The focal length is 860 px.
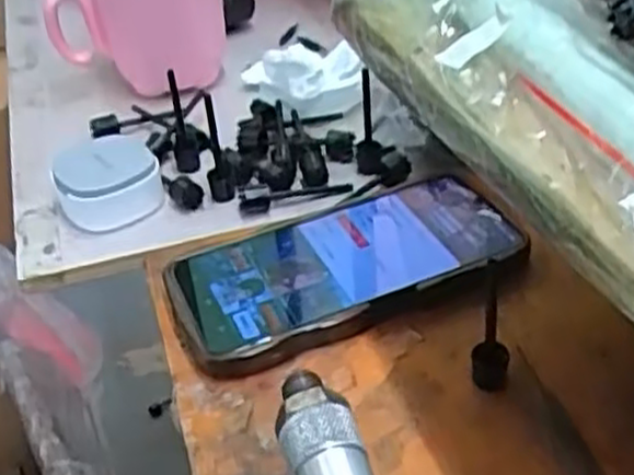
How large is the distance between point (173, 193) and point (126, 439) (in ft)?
3.04

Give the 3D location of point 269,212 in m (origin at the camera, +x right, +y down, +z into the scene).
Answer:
(-0.025, -0.013, 0.460)

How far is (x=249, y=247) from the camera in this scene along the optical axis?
0.42m

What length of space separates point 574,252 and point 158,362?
1212mm

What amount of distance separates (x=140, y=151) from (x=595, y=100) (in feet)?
0.96

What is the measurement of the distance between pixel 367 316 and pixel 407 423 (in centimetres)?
5.7

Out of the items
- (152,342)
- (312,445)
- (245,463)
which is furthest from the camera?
(152,342)

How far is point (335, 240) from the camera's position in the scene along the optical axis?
1.388ft

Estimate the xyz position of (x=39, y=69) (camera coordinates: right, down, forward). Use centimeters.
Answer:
(-20.2, -12.2, 63.0)

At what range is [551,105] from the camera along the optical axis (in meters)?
0.25

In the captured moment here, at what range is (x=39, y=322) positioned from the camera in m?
1.04

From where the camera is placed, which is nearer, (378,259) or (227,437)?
(227,437)

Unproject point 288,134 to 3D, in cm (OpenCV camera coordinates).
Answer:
(-1.7, -6.2, 51.5)

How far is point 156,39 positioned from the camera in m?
0.63

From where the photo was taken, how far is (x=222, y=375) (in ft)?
1.20

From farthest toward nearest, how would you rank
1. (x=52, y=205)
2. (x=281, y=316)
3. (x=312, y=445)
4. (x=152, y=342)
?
1. (x=152, y=342)
2. (x=52, y=205)
3. (x=281, y=316)
4. (x=312, y=445)

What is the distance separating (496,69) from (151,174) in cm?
23.9

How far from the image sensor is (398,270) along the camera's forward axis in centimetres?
39.3

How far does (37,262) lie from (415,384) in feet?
0.70

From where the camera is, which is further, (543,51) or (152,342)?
(152,342)

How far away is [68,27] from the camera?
64.8 centimetres

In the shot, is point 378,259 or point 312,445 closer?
point 312,445

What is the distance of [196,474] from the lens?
1.093ft
